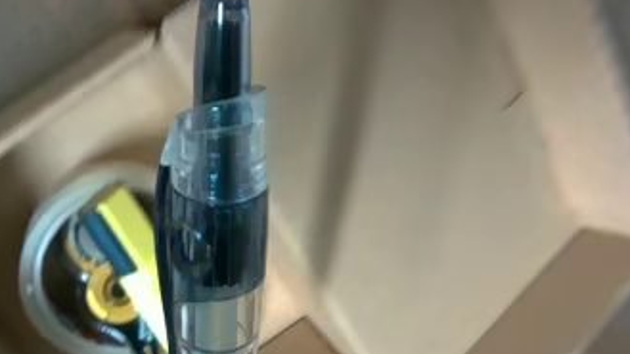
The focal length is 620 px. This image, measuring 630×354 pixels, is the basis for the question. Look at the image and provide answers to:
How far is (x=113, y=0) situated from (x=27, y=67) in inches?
1.97

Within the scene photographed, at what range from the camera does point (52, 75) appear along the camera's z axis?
273 millimetres

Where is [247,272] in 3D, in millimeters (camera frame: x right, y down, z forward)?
(-9, 13, 83)

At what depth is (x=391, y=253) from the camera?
254 mm

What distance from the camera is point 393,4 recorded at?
9.54 inches

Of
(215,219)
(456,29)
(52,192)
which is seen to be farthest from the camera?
(52,192)

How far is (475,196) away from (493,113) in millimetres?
36

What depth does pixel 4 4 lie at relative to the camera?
0.26 metres

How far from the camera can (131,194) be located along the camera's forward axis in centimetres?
25.4

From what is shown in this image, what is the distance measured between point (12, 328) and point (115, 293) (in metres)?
0.07

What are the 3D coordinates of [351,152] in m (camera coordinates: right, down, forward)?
(0.012, -0.009, 0.237)

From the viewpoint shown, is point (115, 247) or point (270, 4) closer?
point (270, 4)

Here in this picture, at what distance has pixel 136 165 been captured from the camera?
0.959 ft

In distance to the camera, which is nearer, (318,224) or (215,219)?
(215,219)

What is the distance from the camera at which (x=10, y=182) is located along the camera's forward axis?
0.28 m

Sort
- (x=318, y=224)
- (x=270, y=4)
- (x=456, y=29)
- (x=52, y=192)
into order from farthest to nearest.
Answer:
1. (x=52, y=192)
2. (x=456, y=29)
3. (x=318, y=224)
4. (x=270, y=4)

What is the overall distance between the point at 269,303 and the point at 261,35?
0.583ft

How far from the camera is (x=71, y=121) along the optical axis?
11.04 inches

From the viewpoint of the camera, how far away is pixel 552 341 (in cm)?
26.7

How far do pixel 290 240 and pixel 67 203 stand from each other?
0.10 metres

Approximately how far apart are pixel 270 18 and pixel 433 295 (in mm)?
135

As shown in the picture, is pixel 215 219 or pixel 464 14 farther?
pixel 464 14

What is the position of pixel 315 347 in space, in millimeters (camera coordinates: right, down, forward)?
(-1, 88, 325)
